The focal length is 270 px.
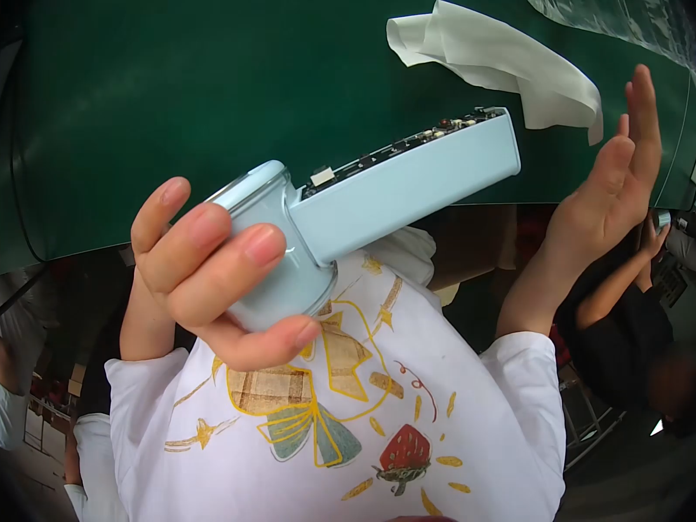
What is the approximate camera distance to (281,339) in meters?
0.091

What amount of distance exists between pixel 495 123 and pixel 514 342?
0.247 metres

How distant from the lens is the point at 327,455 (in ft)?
0.462

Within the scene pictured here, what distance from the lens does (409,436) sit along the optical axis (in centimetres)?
14.7

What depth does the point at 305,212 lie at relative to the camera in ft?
0.311

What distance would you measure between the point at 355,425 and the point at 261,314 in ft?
0.375

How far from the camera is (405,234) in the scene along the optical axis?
33.5cm

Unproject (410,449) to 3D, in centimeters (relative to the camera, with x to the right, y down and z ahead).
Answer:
(4.0, 12.5, 14.1)

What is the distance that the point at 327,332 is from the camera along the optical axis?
0.200 metres

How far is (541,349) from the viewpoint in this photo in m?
0.227

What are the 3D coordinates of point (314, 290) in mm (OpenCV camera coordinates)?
(-13, 11, 104)

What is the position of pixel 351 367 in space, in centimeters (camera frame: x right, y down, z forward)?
(0.2, 7.5, 17.8)

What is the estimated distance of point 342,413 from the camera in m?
0.159

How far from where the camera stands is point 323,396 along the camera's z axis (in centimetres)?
16.5
